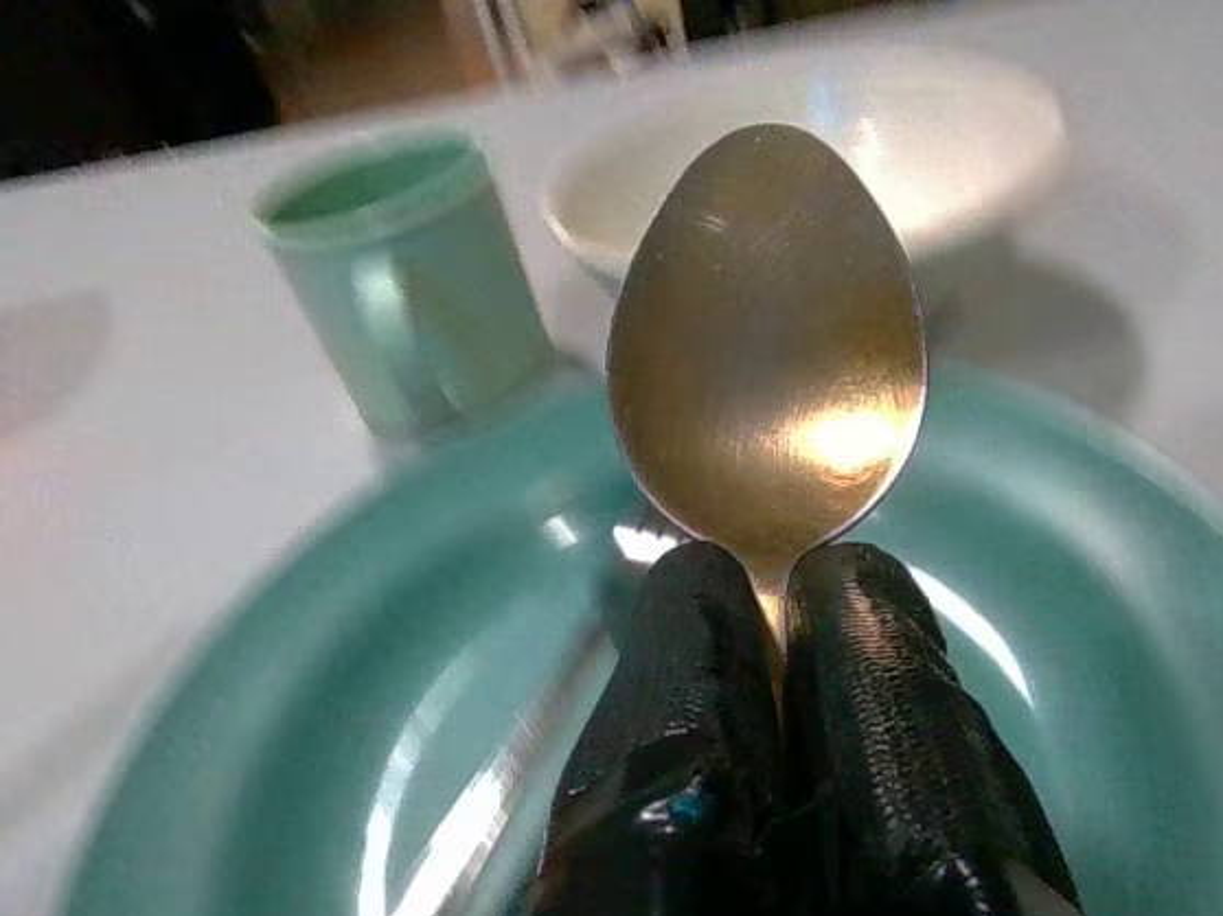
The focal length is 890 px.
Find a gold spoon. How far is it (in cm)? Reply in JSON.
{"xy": [770, 349], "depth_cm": 11.9}
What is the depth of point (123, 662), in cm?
25.1
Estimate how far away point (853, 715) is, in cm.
6.8
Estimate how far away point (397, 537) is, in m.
0.22
